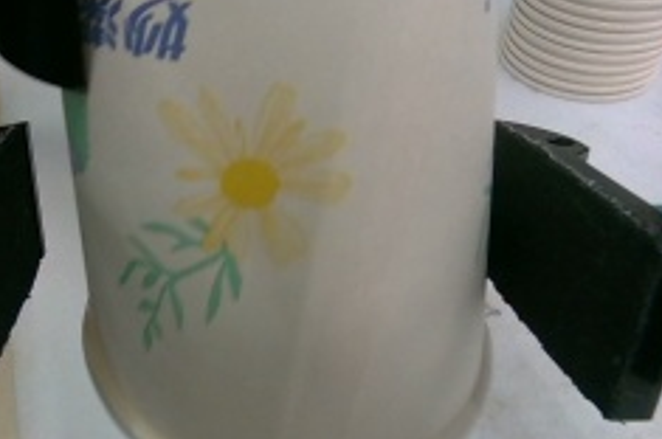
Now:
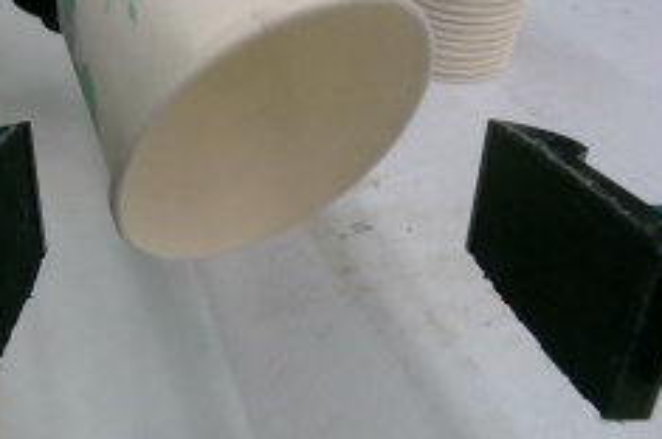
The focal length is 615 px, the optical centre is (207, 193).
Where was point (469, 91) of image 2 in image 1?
[608, 112]
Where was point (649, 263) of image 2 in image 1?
on the gripper
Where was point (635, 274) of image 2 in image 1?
on the gripper
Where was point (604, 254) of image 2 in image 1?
on the gripper
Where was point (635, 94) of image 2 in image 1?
out of view
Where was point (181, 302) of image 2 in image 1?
hidden
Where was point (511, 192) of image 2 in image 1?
on the gripper
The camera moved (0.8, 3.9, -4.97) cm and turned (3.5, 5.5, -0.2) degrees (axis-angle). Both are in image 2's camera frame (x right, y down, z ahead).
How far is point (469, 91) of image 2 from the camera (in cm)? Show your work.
In image 1: (608, 112)
Lens distortion: small
With the camera's turn undone = (608, 112) rotated by (-3.5, -5.5, 0.2) degrees = (527, 155)
Parallax in y = 155 - 91 = 64 px
Pixels from centre = 155 - 193 = -38 px
Depth = (focal length * move down - pixels from centre * move ahead) / parallax = (615 * 3.9 - (-38) * (-4.97)) / 64 = (2398.5 - 188.86) / 64 = 2209.64 / 64 = 34.5 cm
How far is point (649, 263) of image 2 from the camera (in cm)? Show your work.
In image 1: it moves with the camera, so can't triangulate
Depth ~ 7.1 cm
